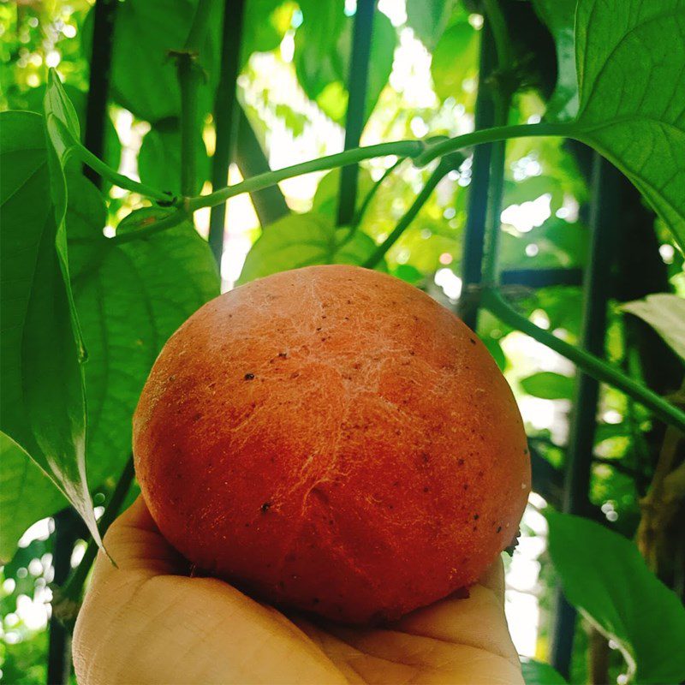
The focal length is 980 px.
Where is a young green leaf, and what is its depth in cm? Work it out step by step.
Location: (303, 247)
Edges: (247, 257), (368, 236)
Span in pixels = √((368 − 247)² + (257 − 236)²) = 123 px
True span ≈ 4.1 cm
Depth = focal length × true span / span in pixels = 980 × 4.1 / 123 = 32.7 cm
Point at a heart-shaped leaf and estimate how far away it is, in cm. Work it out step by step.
Location: (128, 312)
Edges: (110, 476), (139, 211)
Span in pixels = √((139 − 110)² + (476 − 211)²) = 267 px
True span ≈ 7.5 cm
Depth = focal length × true span / span in pixels = 980 × 7.5 / 267 = 27.5 cm
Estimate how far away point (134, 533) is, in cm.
24.5
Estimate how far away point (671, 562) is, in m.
0.359
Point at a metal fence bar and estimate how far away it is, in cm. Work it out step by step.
Location: (589, 384)
Edges: (559, 671), (606, 162)
Span in pixels = √((606 − 559)² + (671 − 162)²) = 511 px
True span ≈ 19.2 cm
Depth = focal length × true span / span in pixels = 980 × 19.2 / 511 = 36.8 cm
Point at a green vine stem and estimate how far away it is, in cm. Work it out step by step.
Location: (330, 163)
Edges: (84, 163), (567, 128)
Span in pixels = √((567 − 84)² + (163 − 128)²) = 484 px
True span ≈ 11.7 cm
Depth = focal length × true span / span in pixels = 980 × 11.7 / 484 = 23.7 cm
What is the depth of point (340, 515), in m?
0.211
